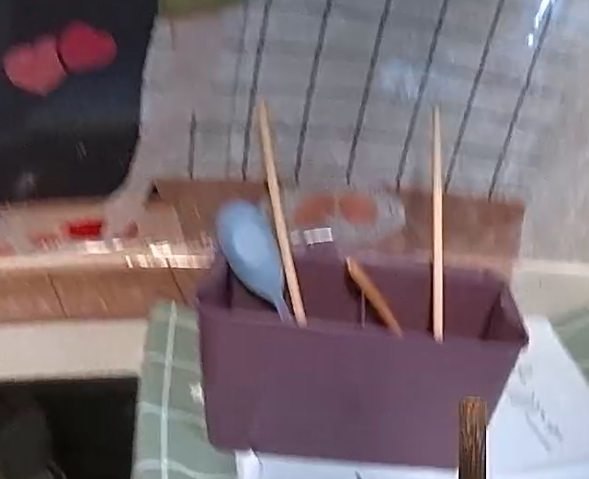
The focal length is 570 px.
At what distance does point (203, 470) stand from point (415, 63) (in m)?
0.311

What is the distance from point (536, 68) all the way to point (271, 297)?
10.44 inches

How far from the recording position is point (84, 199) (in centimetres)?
42.5

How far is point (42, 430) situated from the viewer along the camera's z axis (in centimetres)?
29.5

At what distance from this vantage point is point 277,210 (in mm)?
359

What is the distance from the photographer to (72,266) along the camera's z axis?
1.438ft

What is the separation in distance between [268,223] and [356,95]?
0.399 ft

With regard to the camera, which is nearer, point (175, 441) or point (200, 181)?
point (175, 441)

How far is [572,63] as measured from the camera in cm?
40.2

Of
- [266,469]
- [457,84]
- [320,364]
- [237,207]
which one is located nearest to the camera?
[320,364]

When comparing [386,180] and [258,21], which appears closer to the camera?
[258,21]

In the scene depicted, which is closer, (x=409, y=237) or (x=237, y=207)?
(x=237, y=207)

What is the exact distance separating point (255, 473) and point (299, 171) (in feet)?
0.728

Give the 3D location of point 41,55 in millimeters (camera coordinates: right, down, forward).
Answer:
(-189, -140, 369)

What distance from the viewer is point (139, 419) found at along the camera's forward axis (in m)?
0.344

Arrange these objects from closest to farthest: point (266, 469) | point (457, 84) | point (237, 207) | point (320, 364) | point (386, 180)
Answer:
point (320, 364) < point (266, 469) < point (237, 207) < point (457, 84) < point (386, 180)

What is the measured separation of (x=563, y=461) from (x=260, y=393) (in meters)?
0.221

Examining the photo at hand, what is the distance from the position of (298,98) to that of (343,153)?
2.23 inches

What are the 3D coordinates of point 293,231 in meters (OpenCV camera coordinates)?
(-0.001, -0.007, 0.456)

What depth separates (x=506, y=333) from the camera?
319 mm

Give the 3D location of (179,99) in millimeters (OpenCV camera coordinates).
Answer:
(-87, -103, 399)

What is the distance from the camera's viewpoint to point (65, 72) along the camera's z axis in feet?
1.239

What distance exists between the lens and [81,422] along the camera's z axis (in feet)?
1.161
